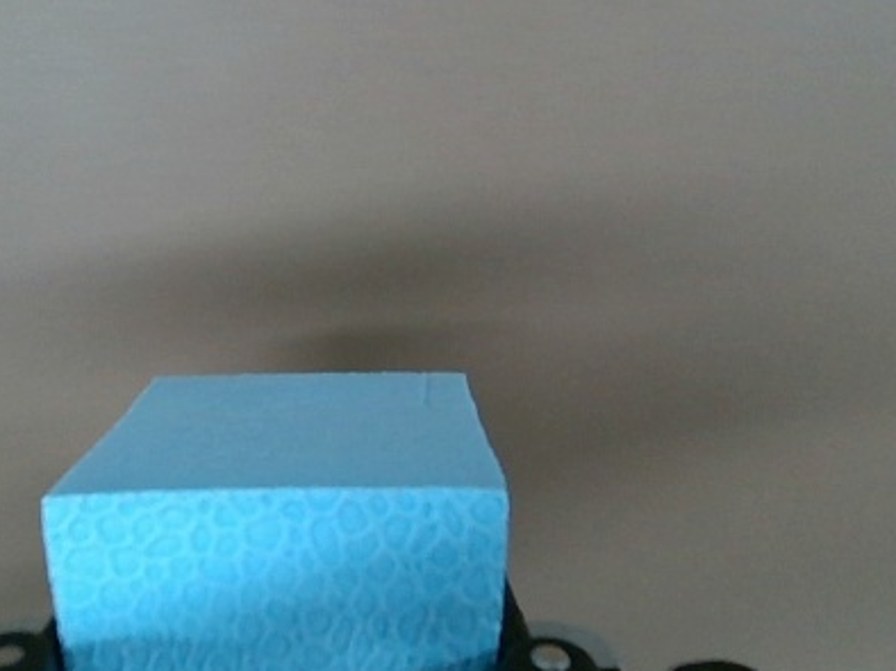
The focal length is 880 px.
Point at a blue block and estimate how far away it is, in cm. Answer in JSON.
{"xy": [276, 549], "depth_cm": 11.8}
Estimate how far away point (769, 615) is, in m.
0.31
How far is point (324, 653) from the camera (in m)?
0.12
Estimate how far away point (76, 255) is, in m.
0.27
